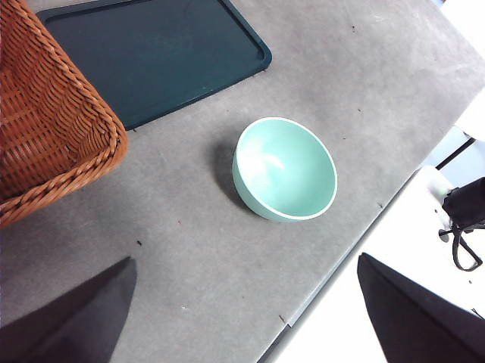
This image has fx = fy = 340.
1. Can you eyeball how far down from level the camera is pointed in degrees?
56°
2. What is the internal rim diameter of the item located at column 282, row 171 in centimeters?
11.2 cm
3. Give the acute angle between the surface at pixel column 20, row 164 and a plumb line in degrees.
89°
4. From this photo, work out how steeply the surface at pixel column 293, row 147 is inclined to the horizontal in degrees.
67°
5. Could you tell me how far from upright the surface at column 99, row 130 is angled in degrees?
27°
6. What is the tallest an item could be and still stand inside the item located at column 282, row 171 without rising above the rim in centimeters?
5.2 cm
